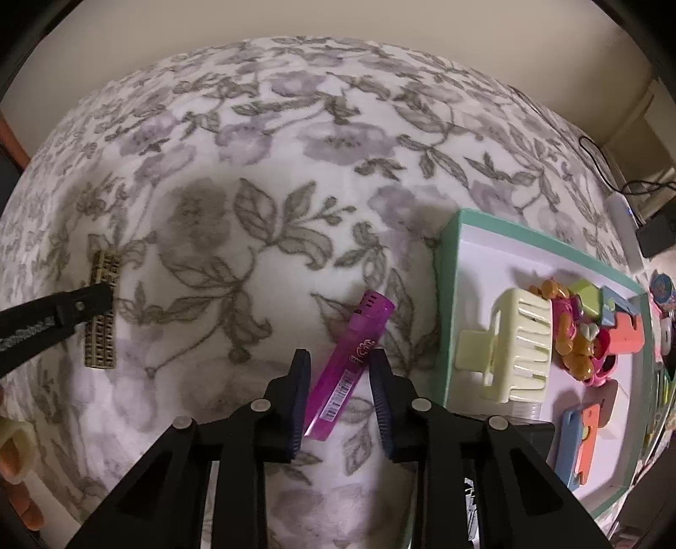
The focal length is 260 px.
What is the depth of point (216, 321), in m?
0.133
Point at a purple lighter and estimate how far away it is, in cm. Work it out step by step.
Location: (346, 365)
Opposite edges: (329, 357), (361, 375)
Apparent size = √((361 − 329)² + (375 − 357)²) = 37 px
True size ≈ 1.7 cm
Depth = focal length × true size / apparent size = 260 × 1.7 / 37 = 11.9 cm
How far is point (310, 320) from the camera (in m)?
0.136
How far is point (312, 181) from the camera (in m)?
0.162
